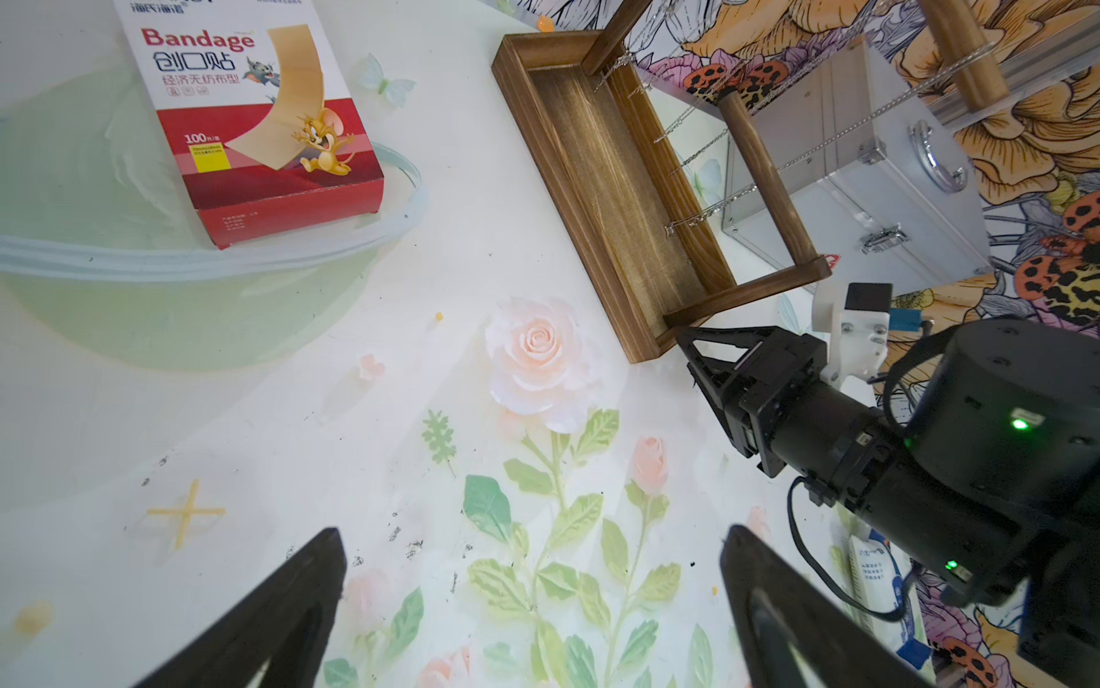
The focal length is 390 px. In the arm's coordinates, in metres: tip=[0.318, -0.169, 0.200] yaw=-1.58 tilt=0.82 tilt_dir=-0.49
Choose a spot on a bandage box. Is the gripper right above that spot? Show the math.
Bandage box: at (256, 118)
Going straight down, the gripper lands at: (412, 476)
Gap right in the picture ≈ -0.110 m
Gap up in the picture ≈ 0.197 m
Picture right, in the arm's axes = (cos(yaw), sin(yaw)) = (cos(-1.58), sin(-1.58)) = (-0.009, -1.000)
Picture up, in the arm's axes = (-sin(yaw), cos(yaw)) = (1.000, -0.009)
Move = gap right × picture right + gap up × picture up = -0.110 × (-0.009, -1.000) + 0.197 × (1.000, -0.009) = (0.198, 0.108) m
Target = tip + move = (0.318, -0.169) + (0.198, 0.108) = (0.516, -0.061) m
Length of the move = √(0.198² + 0.108²) = 0.226 m
Lined up (within 0.02 m)? 0.226 ≥ 0.02, so no
